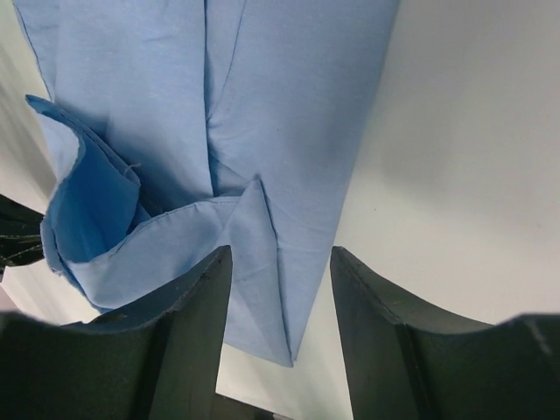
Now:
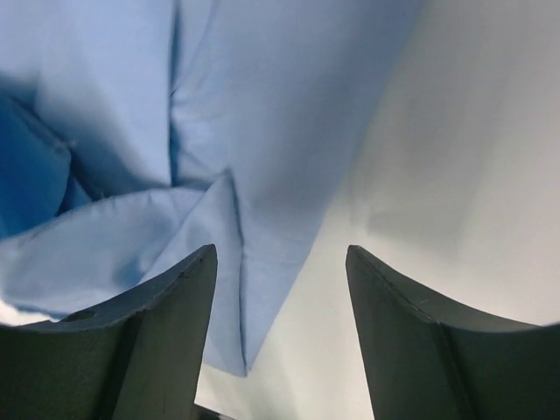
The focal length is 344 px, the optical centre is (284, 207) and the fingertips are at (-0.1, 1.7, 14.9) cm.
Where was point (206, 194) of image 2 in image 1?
[241, 199]
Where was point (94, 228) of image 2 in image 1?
[155, 239]
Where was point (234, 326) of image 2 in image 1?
[277, 314]
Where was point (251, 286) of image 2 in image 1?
[288, 276]
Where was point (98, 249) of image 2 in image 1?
[160, 256]
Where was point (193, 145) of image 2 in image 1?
[228, 159]
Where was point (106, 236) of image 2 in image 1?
[165, 245]
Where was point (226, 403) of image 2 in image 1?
[277, 400]
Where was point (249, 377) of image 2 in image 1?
[295, 367]
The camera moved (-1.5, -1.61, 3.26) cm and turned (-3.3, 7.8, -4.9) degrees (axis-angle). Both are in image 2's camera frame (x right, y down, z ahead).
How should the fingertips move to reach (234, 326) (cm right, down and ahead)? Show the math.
Match in image 1: (277, 314)
Lens distortion: small
Without the rotation = (277, 314) rotated by (3.3, -7.8, 4.9) degrees = (222, 291)
Disparity in y = 291 - 326 = -35 px
Pixels from centre = 291 - 207 = 84 px
Depth = (focal length × move down - pixels from centre × move ahead) / disparity = (344 × (-1.61) - 84 × 3.26) / (-35) = (-553.84 - 273.84) / (-35) = -827.68 / (-35) = 23.6 cm
Right of the camera = (x - centre x) × depth / focal length = (234 - 284) × 23.6 / 344 = -3.4 cm
Down from the camera = (y - centre y) × depth / focal length = (326 - 207) × 23.6 / 344 = 8.2 cm
Offset = (right, down, depth) - fingertips = (-3.4, 8.2, 23.6) - (-0.1, 1.7, 14.9) = (-3.3, 6.5, 8.7) cm
Would closing now pinch that exact spot? no
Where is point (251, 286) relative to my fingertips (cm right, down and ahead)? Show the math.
Match in image 1: (288, 276)
Lens distortion: small
Without the rotation = (288, 276) rotated by (3.3, -7.8, 4.9) degrees = (236, 254)
Disparity in y = 254 - 286 = -32 px
Pixels from centre = 254 - 207 = 47 px
Depth = (focal length × move down - pixels from centre × move ahead) / disparity = (344 × (-1.61) - 47 × 3.26) / (-32) = (-553.84 - 153.22) / (-32) = -707.06 / (-32) = 22.1 cm
Right of the camera = (x - centre x) × depth / focal length = (251 - 284) × 22.1 / 344 = -2.1 cm
Down from the camera = (y - centre y) × depth / focal length = (286 - 207) × 22.1 / 344 = 5.1 cm
Offset = (right, down, depth) - fingertips = (-2.1, 5.1, 22.1) - (-0.1, 1.7, 14.9) = (-2.0, 3.4, 7.2) cm
Would closing now pinch that exact spot? no
